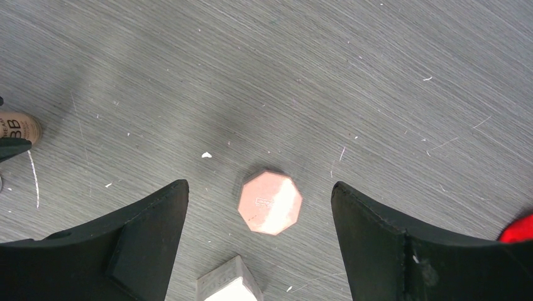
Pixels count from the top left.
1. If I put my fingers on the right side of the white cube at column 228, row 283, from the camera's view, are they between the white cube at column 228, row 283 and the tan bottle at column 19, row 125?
No
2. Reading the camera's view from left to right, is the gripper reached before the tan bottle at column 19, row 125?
No
